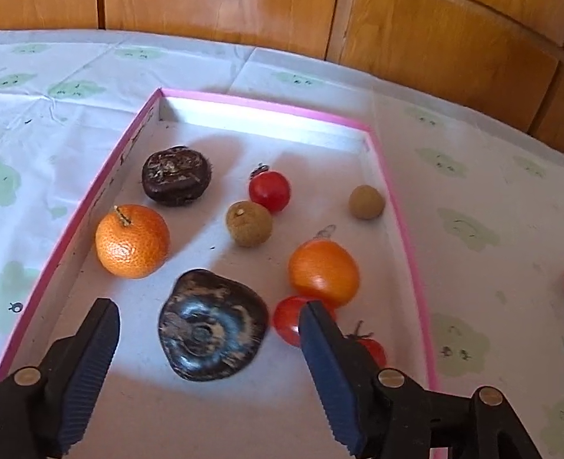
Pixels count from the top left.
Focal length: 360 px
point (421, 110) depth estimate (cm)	44.1
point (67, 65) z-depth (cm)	35.7
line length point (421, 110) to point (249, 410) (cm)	42.4
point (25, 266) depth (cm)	17.4
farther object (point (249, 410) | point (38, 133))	point (38, 133)
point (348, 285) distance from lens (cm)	18.6
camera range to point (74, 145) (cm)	25.7
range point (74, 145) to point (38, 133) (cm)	4.9
